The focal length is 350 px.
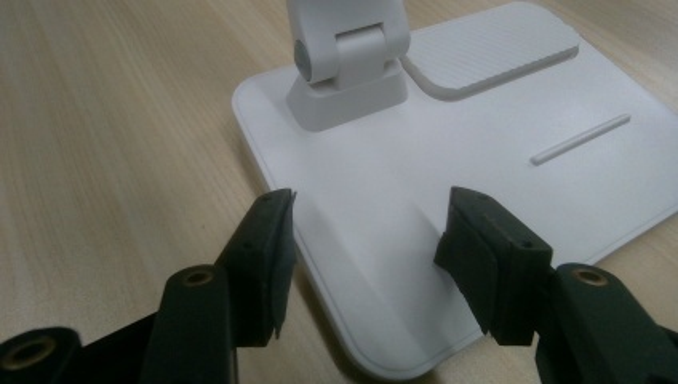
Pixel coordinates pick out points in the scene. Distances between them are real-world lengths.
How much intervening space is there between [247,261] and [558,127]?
132 mm

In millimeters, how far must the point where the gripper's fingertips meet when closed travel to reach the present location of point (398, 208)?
12

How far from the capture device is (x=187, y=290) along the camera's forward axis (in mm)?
61

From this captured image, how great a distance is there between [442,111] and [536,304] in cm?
8.8

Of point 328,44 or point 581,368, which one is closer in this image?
point 581,368

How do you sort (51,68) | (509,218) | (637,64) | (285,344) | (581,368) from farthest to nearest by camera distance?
(637,64) > (51,68) > (285,344) > (509,218) > (581,368)

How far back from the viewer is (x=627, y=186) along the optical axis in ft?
0.410

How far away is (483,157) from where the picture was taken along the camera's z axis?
0.420 feet

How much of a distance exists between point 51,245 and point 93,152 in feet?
0.132

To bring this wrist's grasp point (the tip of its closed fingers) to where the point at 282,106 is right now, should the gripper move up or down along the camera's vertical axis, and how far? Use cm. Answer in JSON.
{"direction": "up", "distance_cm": 4.0}

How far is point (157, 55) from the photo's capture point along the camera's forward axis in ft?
0.567

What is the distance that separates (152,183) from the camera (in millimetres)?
134

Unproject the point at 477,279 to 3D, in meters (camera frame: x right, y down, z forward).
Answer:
(0.031, 0.019, 0.076)

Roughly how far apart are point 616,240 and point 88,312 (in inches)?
6.79

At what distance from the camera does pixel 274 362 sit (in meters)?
0.103

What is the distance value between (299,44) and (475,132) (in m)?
0.073

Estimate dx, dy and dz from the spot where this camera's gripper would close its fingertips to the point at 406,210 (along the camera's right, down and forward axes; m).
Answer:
(0.014, 0.000, 0.004)

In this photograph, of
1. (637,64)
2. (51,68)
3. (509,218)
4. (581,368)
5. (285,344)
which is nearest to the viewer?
(581,368)

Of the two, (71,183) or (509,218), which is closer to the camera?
(509,218)

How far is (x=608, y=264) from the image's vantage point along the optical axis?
0.125m

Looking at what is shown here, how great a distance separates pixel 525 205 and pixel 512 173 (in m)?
0.013

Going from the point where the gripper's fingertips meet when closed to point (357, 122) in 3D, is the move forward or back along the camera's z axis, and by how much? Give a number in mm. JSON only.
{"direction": "forward", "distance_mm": 21}

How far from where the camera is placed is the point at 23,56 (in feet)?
0.547

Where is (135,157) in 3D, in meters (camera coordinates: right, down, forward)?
(-0.082, -0.014, 0.140)

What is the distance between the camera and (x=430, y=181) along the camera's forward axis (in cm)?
12.2

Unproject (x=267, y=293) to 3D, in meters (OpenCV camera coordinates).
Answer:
(-0.014, 0.020, 0.068)

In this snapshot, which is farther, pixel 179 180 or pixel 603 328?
pixel 179 180
